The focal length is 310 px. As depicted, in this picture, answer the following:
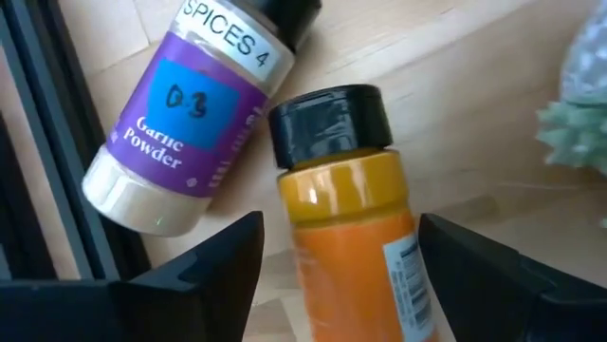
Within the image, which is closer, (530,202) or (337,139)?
(337,139)

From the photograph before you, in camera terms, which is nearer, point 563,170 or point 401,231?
point 401,231

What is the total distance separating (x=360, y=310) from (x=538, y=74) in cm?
12.2

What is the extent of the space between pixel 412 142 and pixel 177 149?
9.8 centimetres

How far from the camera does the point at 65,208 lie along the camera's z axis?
0.469 ft

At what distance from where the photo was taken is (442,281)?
90 millimetres

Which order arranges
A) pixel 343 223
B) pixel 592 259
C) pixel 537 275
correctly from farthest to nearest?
pixel 592 259
pixel 343 223
pixel 537 275

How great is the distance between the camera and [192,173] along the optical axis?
4.48 inches

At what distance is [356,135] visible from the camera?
9.2cm

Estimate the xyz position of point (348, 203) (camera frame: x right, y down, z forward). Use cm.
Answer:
(1.2, 0.9, 8.9)

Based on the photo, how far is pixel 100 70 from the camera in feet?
0.53

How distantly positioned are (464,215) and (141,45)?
0.18 metres

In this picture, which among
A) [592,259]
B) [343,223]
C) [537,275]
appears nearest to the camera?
[537,275]

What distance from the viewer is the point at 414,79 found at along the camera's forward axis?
5.39 inches

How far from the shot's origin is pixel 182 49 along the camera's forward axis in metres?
0.10

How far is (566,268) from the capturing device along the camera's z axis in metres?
0.13

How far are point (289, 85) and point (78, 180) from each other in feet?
0.36

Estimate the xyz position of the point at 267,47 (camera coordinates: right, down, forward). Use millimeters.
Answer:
(-14, -45, 109)

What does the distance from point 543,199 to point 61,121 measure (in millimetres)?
220

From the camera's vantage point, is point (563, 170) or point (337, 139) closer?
point (337, 139)

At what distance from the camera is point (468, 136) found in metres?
0.13

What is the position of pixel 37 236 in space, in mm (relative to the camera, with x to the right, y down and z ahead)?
(-143, 33, 162)

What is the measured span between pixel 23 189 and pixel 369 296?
0.617 feet
